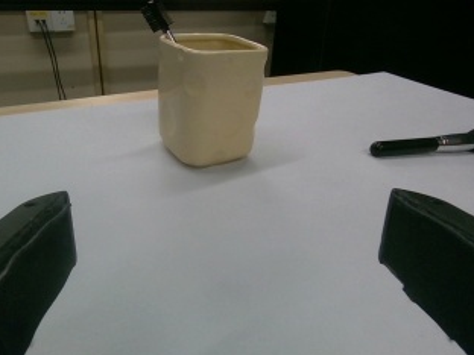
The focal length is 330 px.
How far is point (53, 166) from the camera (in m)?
0.310
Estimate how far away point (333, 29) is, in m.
1.402
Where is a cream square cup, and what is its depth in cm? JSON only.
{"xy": [211, 97], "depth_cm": 27.7}
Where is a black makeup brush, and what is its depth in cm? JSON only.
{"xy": [436, 141], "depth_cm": 36.8}
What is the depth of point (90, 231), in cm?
24.0
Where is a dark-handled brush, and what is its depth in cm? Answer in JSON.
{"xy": [155, 17], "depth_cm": 29.7}
